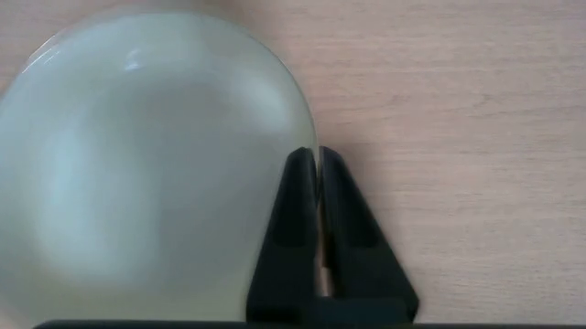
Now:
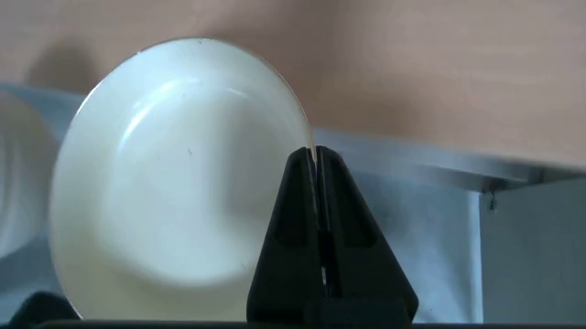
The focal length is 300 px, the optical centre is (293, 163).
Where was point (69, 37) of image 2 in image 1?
out of view
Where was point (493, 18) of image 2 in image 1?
[437, 182]
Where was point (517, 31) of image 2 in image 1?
[468, 200]
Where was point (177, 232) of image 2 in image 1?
out of view
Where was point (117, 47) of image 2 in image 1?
out of view
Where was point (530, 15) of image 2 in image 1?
[476, 178]
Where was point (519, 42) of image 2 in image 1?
[474, 215]
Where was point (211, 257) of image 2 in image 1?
out of view
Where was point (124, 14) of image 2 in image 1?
out of view
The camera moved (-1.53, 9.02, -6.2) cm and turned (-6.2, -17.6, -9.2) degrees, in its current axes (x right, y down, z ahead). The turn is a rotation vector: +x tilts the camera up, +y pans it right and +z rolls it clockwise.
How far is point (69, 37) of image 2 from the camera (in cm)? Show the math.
In image 1: out of view, so can't triangulate
Depth by eye ≈ 28.5 cm
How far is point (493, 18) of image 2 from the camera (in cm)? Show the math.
In image 1: (437, 182)
Lens distortion: small
Corrected for the turn = (437, 182) rotated by (6.2, 17.6, 9.2) degrees = (569, 187)
Parallax in y = 187 - 18 = 169 px
Pixels from centre = 187 - 163 = 24 px
Depth = (focal length × move down - pixels from centre × move ahead) / parallax = (300 × 9.02 - 24 × (-6.2)) / 169 = (2706 - (-148.8)) / 169 = 2854.8 / 169 = 16.9 cm
